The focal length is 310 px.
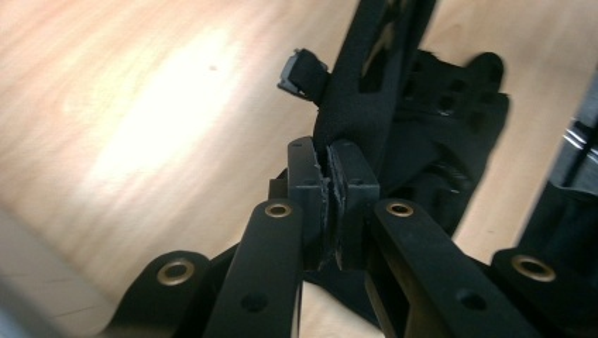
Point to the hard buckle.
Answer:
[302,73]

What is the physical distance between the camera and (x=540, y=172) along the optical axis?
22.6 centimetres

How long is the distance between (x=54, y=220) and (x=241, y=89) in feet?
0.428

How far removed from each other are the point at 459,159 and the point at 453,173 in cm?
1.2

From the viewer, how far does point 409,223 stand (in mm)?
70

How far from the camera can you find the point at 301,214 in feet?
0.248

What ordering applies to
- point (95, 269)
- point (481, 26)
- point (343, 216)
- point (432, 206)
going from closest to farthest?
point (343, 216)
point (95, 269)
point (432, 206)
point (481, 26)

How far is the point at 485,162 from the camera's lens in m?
0.215

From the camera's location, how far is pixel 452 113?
0.215 m

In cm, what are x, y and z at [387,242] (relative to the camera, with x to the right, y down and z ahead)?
(1.9, 1.6, 6.6)

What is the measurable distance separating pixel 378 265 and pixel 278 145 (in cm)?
13.4

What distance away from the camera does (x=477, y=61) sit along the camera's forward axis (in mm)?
237

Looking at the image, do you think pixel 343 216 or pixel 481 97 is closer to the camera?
pixel 343 216

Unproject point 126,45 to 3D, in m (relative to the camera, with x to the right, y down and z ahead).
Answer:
(-0.113, -0.081, 0.199)

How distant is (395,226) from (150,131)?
16.7cm

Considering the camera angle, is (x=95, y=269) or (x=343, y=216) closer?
(x=343, y=216)

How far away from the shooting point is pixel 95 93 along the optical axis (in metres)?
0.187

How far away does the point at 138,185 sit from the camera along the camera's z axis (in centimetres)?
17.6
